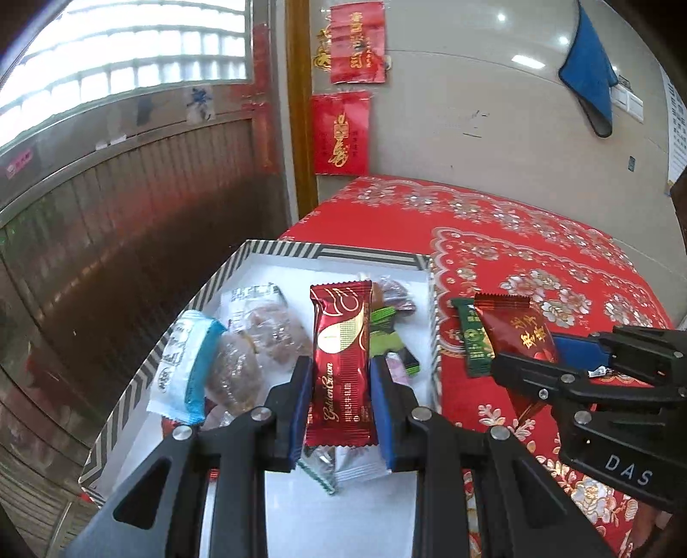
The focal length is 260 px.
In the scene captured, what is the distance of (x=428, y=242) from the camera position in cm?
37.3

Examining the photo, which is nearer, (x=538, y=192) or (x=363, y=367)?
(x=363, y=367)

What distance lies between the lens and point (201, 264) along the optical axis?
1.649ft

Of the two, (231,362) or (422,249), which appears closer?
(231,362)

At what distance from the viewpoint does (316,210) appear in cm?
47.4

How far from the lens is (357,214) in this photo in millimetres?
451

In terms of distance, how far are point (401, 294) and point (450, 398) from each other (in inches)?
3.96

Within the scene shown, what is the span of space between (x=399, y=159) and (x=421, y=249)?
433 millimetres

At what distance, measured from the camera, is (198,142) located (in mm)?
396

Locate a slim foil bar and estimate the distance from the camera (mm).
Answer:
[341, 365], 118 mm

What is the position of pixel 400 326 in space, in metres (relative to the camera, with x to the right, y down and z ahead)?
(0.058, 0.028, 0.241)

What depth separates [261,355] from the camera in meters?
0.194

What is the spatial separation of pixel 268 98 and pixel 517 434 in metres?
0.791

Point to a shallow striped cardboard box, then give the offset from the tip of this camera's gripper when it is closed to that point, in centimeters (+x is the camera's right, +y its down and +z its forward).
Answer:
[275, 248], offset (-7.7, -9.2, 17.8)

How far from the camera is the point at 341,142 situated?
26.00 inches

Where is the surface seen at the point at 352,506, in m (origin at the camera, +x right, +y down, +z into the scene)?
(0.008, 0.130, 0.124)

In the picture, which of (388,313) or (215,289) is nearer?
(388,313)

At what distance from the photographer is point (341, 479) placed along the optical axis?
0.385 feet

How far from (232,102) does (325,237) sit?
1.302 ft
